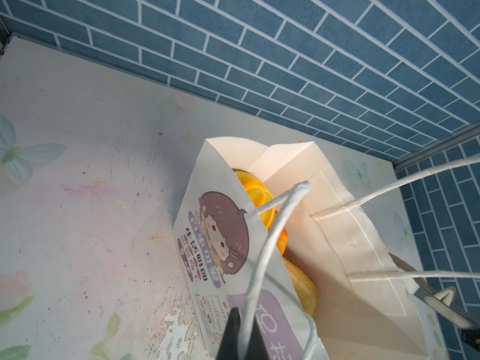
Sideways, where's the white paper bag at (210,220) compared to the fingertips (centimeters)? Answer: 2.5 cm to the left
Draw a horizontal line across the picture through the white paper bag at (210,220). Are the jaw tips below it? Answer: yes
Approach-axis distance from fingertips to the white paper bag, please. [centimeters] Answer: 9.0 cm
